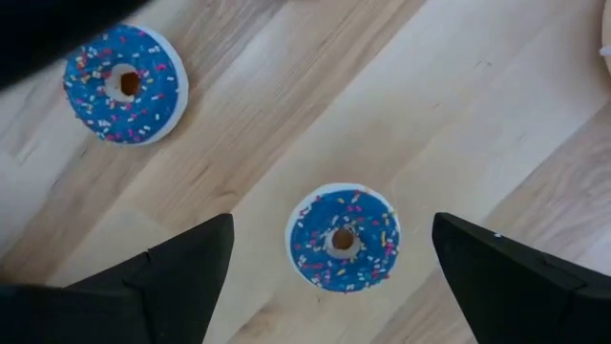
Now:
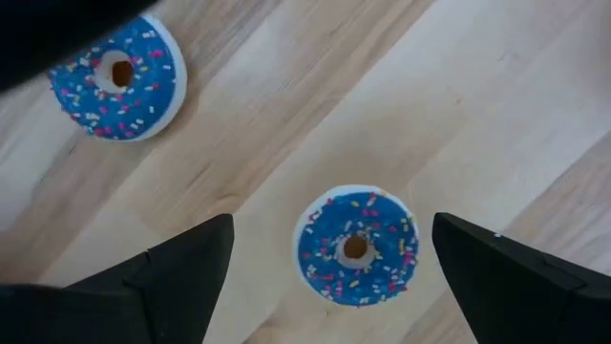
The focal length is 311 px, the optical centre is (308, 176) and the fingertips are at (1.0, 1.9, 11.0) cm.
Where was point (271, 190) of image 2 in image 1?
[266, 188]
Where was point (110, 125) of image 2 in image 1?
[120, 131]
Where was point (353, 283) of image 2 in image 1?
[340, 271]
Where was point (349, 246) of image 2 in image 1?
[337, 238]
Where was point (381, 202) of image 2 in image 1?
[364, 198]
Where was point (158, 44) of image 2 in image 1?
[163, 58]
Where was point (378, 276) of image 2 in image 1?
[363, 265]
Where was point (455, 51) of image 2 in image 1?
[435, 59]
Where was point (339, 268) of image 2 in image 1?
[327, 259]
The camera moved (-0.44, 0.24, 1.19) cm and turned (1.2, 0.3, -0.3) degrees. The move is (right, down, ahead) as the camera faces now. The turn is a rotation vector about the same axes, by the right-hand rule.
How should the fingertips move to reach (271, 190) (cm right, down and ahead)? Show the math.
Same point in image 1: (266, 188)
Lens distortion: small
Without the rotation = (266, 188) rotated by (-1.2, -0.3, 0.3) degrees = (264, 194)
Parallax in x = 264 - 271 = -7 px, too small to triangulate
Depth ≈ 12.7 cm
Right of the camera = (x - centre x) · depth / focal length = (271 - 308) · 12.7 / 311 = -1.5 cm
Down from the camera = (y - centre y) · depth / focal length = (190 - 176) · 12.7 / 311 = 0.6 cm
From the fingertips = (right, down, depth) - fingertips = (-1.5, 0.6, 12.7) - (1.0, 1.9, 11.0) = (-2.5, -1.3, 1.7) cm
Is that point where the fingertips would close? no
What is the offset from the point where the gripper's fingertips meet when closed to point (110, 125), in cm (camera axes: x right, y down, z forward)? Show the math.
Same point in image 1: (120, 131)
Lens distortion: small
Without the rotation = (120, 131) rotated by (-1.2, -0.3, 0.3) degrees = (119, 137)
Parallax in y = 137 - 125 = 12 px
Pixels from centre = 137 - 176 = -39 px
Depth = (focal length · move down - pixels from centre · move ahead) / parallax = (311 · 0.24 - (-39) · 1.19) / 12 = (74.64 - (-46.41)) / 12 = 121.05 / 12 = 10.1 cm
Right of the camera = (x - centre x) · depth / focal length = (110 - 308) · 10.1 / 311 = -6.4 cm
Down from the camera = (y - centre y) · depth / focal length = (125 - 176) · 10.1 / 311 = -1.7 cm
From the fingertips = (right, down, depth) - fingertips = (-6.4, -1.7, 10.1) - (1.0, 1.9, 11.0) = (-7.4, -3.6, -0.9) cm
Is that point where the fingertips would close? no
